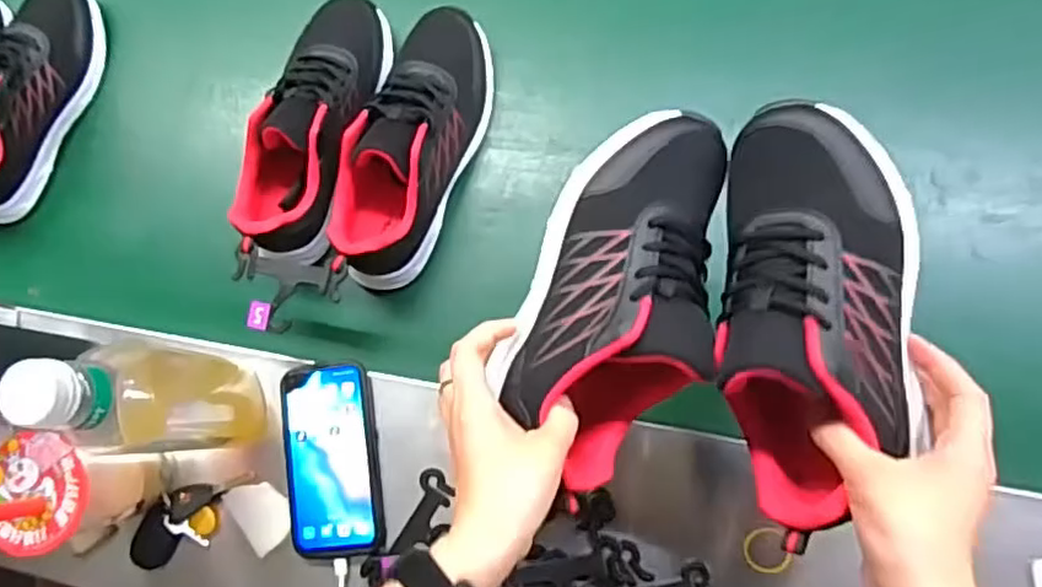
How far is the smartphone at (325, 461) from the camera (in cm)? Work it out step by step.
Edges: (323, 364), (340, 557)
Actual size across the view ~ 16.7 cm
Size in pixels = sqrt((340 - 323)**2 + (557 - 364)**2) = 194 px
Focal length ~ 710 px
Depth = focal length * actual size / size in pixels = 710 * 16.7 / 194 = 61.1 cm
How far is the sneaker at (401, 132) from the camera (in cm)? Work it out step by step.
Edges: (468, 13), (351, 278)
Actual size across the view ~ 25.8 cm
Size in pixels = sqrt((468 - 351)**2 + (278 - 13)**2) = 290 px
Depth = focal length * actual size / size in pixels = 710 * 25.8 / 290 = 63.2 cm
